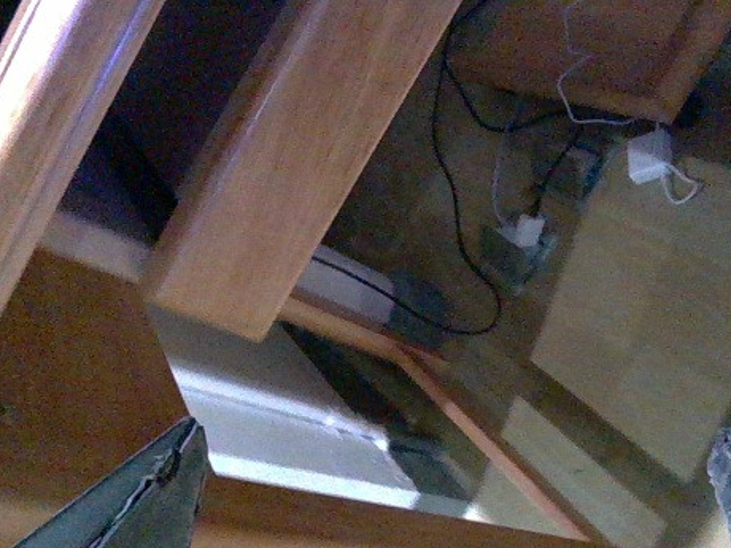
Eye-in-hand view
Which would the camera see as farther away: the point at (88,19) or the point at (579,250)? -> the point at (579,250)
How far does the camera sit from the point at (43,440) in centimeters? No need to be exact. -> 26 cm
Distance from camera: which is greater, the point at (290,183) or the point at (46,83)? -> the point at (290,183)
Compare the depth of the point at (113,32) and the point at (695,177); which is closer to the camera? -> the point at (113,32)
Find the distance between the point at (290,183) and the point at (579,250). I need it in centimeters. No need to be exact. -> 77 cm
